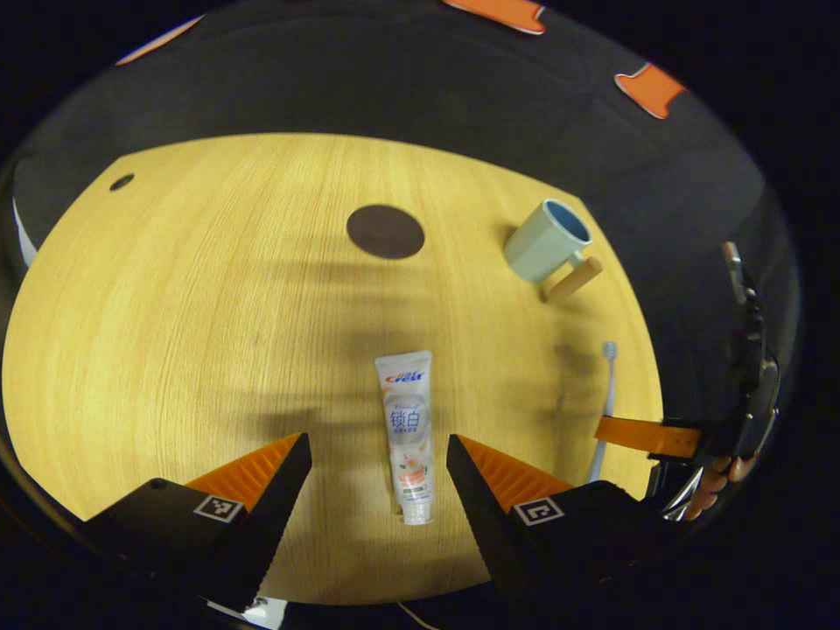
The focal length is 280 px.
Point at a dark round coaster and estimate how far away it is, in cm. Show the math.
Position in the image: (384, 230)
Endpoints: (348, 220), (424, 243)
Size in pixels = sqrt((424 - 348)**2 + (243 - 220)**2) = 79 px
Real size ~ 9.7 cm
Depth = focal length * real size / size in pixels = 280 * 9.7 / 79 = 34.4 cm
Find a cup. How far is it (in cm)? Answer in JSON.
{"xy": [551, 237], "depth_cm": 28.3}
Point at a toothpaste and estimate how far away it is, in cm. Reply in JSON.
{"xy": [415, 440], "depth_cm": 19.9}
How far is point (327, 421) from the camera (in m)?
0.21
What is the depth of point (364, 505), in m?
0.18
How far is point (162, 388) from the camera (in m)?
0.18
